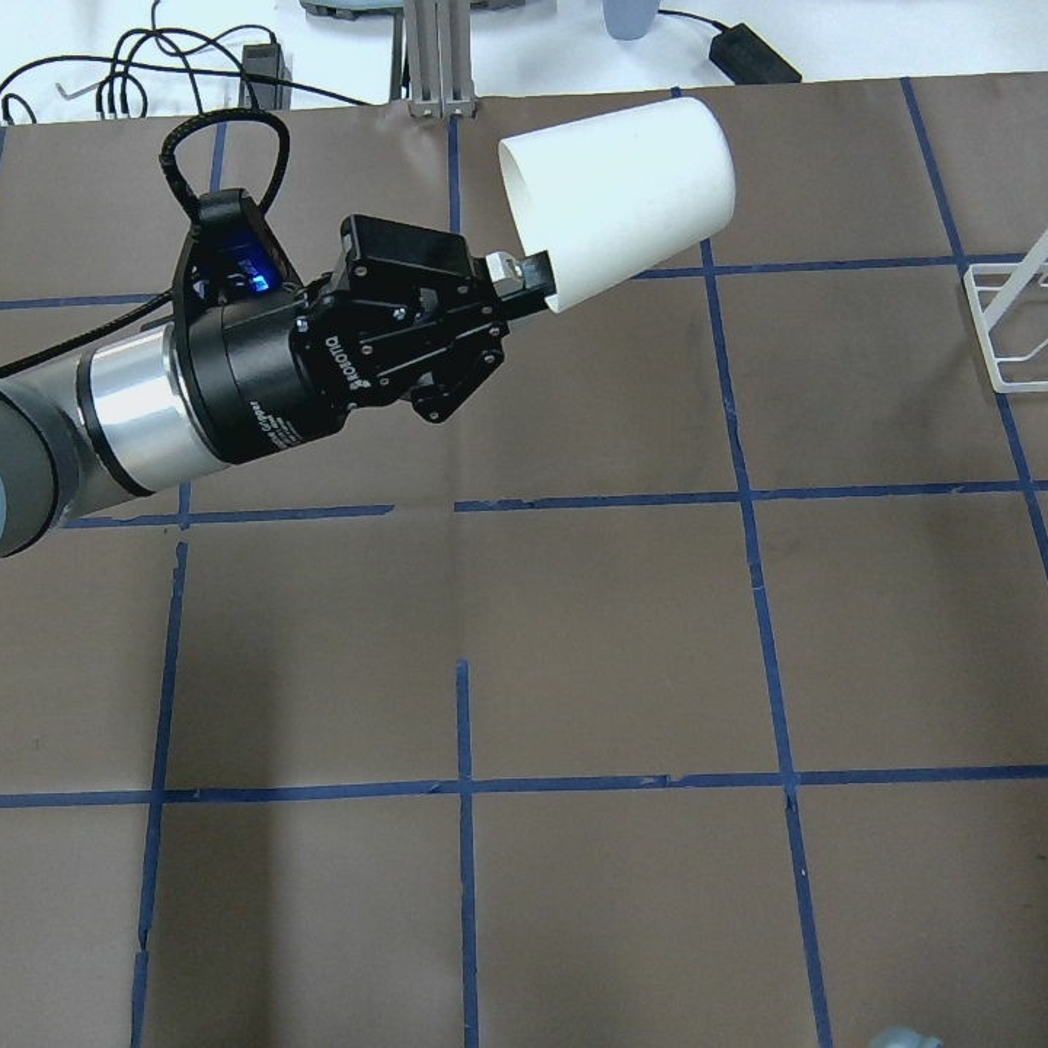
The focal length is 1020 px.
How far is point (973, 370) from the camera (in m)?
0.909
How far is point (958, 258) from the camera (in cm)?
95.8
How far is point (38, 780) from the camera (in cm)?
80.3
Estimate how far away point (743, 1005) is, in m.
0.712
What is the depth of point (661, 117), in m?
0.411
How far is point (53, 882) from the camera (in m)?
0.771
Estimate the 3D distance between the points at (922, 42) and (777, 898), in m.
0.991
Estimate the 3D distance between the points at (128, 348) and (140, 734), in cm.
43.4
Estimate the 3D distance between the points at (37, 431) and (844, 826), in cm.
63.3
